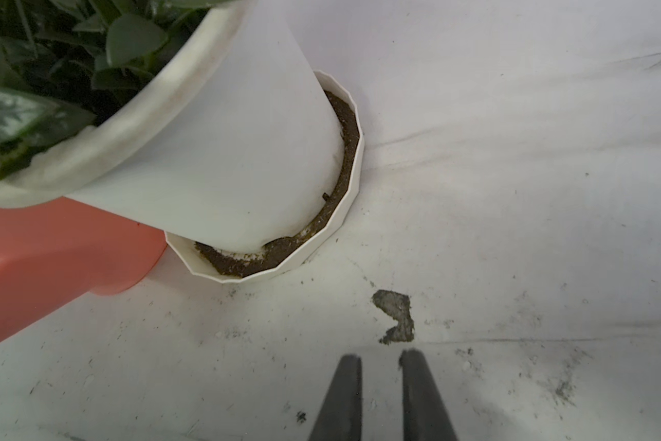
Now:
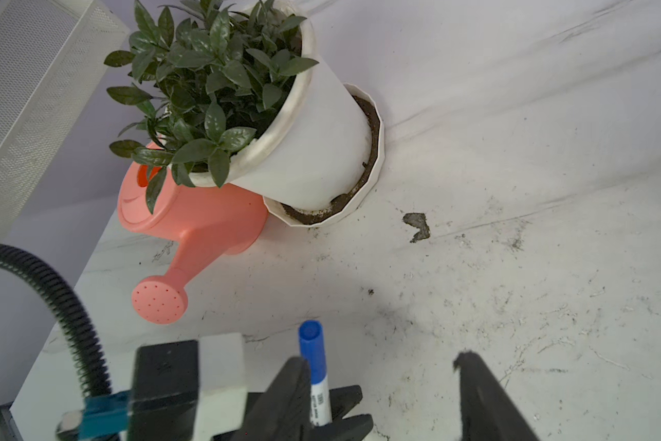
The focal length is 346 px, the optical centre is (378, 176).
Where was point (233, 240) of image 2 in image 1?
[97, 279]
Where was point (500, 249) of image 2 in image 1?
[533, 394]
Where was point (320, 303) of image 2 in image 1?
[216, 415]
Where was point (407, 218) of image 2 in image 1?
[380, 298]
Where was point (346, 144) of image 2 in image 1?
[301, 160]
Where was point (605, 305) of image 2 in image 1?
out of view
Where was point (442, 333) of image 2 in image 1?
out of view
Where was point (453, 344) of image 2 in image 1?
out of view
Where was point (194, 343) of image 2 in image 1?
moved
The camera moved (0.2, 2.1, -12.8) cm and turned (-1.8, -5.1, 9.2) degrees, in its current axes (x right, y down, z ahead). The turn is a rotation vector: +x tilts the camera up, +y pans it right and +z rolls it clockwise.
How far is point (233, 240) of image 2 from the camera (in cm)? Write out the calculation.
Match in image 1: (97, 279)
Lens distortion: small, but non-square pixels can throw off triangulation
Depth by eye: about 38.3 cm
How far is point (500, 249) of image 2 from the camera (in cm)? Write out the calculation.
Match in image 1: (533, 394)
Lens distortion: small, but non-square pixels can throw off triangulation
Depth by eye: about 28.8 cm
